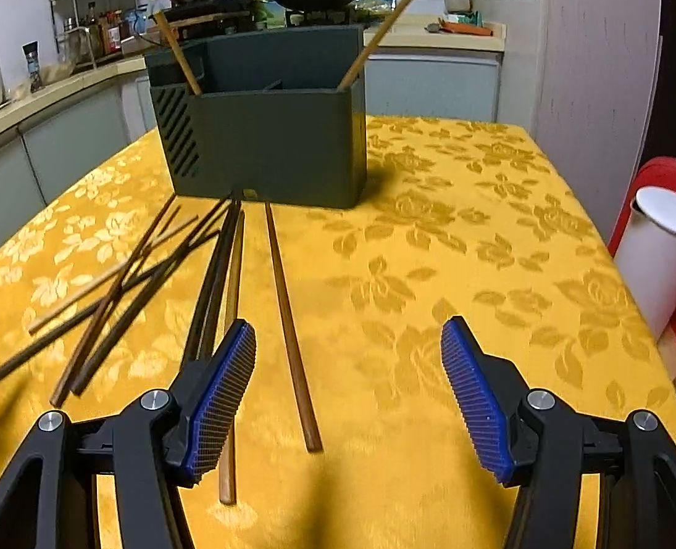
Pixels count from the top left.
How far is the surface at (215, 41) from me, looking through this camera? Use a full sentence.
The camera is separated from the surface at (215, 41) by 30.6 cm.

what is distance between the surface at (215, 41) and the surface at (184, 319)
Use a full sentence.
The actual distance between the surface at (215, 41) and the surface at (184, 319) is close to 26.3 cm.

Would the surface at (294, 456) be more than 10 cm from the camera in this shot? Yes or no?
Yes

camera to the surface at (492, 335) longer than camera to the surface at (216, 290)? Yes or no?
No

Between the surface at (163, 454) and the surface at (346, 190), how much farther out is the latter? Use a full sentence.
Along the optical axis, the surface at (346, 190) lies beyond the surface at (163, 454) by 27.2 cm.

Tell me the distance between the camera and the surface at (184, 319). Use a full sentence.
From where the picture was taken, the surface at (184, 319) is about 25.0 cm away.

